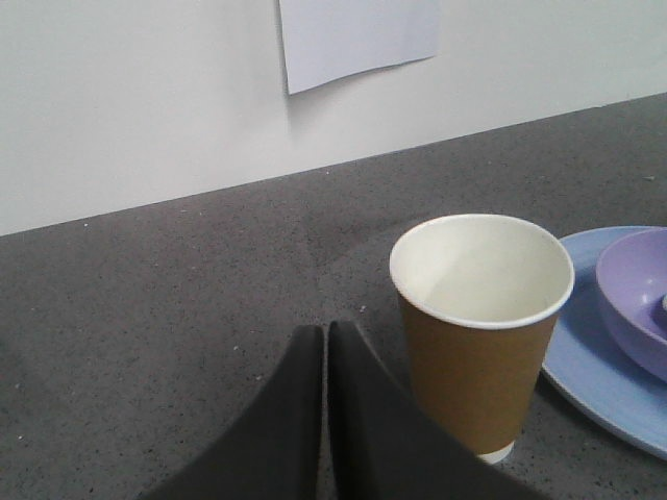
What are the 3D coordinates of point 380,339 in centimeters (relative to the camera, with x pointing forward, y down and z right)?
(38.9, 8.3, 4.4)

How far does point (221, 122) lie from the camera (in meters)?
0.591

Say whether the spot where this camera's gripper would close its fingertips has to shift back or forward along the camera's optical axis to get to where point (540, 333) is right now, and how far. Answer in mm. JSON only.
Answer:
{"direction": "forward", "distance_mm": 118}

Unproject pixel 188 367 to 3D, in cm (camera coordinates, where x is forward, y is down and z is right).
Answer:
(38.5, 10.3, -9.9)

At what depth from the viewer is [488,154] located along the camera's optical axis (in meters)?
0.618

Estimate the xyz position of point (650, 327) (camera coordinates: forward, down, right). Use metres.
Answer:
(0.365, 0.069, 0.228)

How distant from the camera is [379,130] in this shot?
2.128 ft

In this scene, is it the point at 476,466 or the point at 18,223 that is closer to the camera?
the point at 476,466

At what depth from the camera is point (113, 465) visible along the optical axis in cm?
32.4

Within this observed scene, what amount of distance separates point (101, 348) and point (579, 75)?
64.9 centimetres

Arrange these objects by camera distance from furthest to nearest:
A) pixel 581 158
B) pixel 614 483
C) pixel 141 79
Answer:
1. pixel 581 158
2. pixel 141 79
3. pixel 614 483

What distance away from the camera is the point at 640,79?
2.344ft

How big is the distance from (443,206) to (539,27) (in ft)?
0.920

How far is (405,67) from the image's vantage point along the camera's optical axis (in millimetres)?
614

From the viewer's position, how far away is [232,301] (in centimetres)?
44.3

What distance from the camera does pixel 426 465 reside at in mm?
67

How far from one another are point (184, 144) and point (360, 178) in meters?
0.204

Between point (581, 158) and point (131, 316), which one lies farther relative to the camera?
point (581, 158)

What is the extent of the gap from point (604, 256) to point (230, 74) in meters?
0.403

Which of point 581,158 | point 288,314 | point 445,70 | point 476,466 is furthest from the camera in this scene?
point 445,70

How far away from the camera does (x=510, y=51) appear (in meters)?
0.642

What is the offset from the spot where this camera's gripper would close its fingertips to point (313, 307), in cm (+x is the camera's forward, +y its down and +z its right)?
(30.5, 3.5, -0.8)

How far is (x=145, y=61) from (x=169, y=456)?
38.7cm

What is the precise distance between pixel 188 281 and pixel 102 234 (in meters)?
0.145

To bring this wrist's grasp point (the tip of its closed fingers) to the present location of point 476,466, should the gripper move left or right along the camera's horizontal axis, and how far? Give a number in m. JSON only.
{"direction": "right", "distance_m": 0.019}

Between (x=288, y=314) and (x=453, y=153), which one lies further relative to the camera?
(x=453, y=153)

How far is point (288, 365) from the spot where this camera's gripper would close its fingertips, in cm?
2.5
